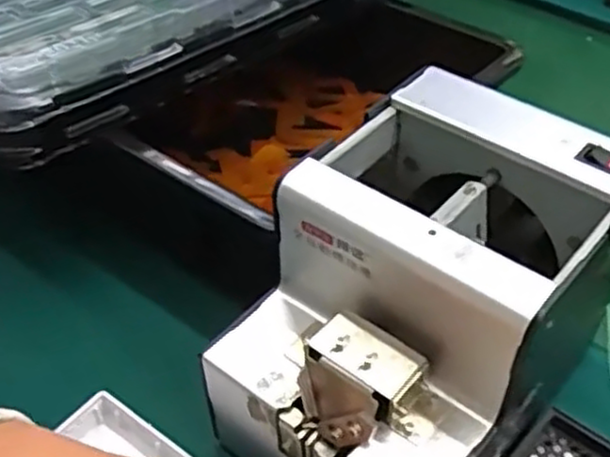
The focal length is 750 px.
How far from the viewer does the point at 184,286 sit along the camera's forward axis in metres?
0.54

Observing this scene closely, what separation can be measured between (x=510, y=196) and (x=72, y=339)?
0.29 metres

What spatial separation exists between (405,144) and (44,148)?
0.20m

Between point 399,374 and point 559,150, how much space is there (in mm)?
126

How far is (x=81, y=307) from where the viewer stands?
1.595 ft

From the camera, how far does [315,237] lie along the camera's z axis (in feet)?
1.07

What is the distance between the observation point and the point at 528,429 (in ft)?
1.24

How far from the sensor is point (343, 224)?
313 millimetres

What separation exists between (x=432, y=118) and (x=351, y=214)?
0.269 ft

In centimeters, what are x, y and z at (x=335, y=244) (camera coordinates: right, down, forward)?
(1.3, 0.7, 31.9)

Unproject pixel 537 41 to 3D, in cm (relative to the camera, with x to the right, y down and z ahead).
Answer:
(24.1, -19.2, 78.9)

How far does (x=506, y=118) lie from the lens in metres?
0.36

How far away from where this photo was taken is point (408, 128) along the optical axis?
14.96 inches

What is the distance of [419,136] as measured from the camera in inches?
14.86

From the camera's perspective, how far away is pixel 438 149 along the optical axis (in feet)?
1.22

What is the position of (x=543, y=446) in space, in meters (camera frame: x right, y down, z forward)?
(0.123, 0.113, 0.376)
